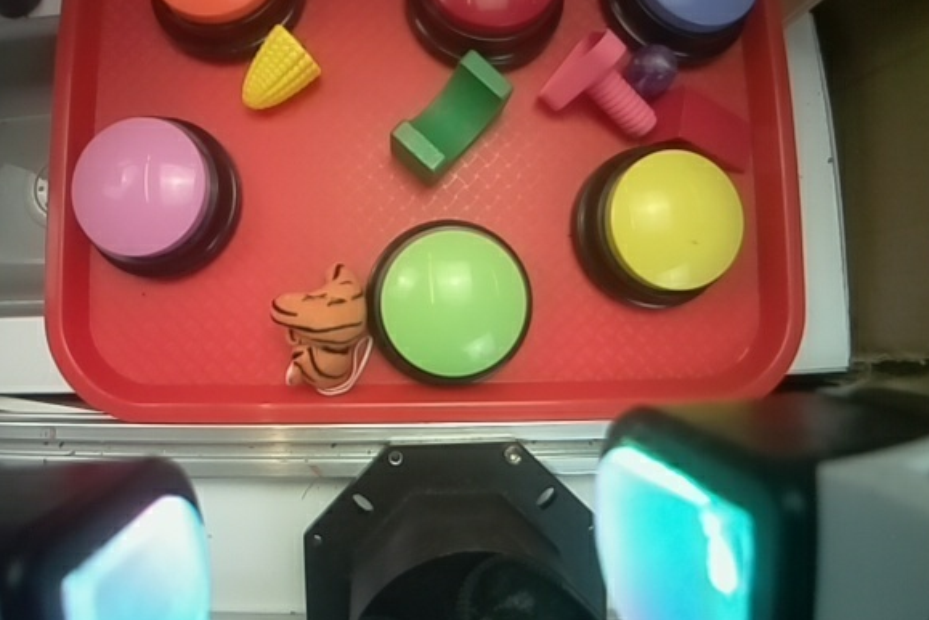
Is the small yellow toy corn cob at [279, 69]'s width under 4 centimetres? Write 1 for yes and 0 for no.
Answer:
1
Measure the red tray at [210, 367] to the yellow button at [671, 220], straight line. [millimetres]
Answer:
I'd say 246 millimetres.
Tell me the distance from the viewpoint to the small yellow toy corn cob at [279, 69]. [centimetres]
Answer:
Roughly 26.3 centimetres from the viewpoint.
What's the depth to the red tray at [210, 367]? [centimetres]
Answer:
The camera is 27.8 centimetres from the red tray at [210, 367].
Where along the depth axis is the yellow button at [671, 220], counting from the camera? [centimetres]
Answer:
The camera is 25.6 centimetres from the yellow button at [671, 220].
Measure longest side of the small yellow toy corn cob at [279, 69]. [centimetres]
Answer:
Best guess, 4.2 centimetres.
